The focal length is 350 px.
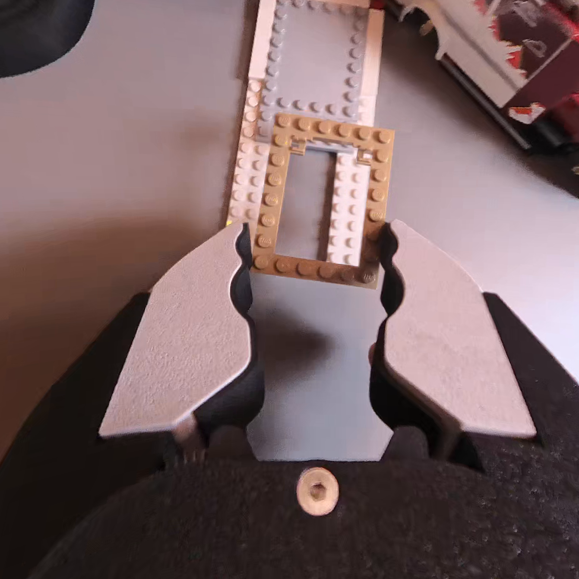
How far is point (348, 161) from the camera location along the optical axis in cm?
16.3

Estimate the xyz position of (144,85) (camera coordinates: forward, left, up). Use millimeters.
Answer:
(170, 72, 103)

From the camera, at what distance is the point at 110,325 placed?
0.288 feet

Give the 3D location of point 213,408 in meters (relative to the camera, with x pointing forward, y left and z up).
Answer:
(0.070, 0.014, -0.022)

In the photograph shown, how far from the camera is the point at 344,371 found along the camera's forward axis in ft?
0.536

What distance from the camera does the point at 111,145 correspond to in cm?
16.9

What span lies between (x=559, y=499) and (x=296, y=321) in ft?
0.389

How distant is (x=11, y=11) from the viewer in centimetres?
15.4

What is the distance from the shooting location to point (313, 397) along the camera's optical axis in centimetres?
16.3

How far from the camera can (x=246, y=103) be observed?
16.7 centimetres

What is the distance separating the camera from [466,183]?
0.539 ft

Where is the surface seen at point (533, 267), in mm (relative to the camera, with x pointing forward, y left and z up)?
(162, -121, 11)

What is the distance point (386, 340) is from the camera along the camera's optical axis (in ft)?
0.258
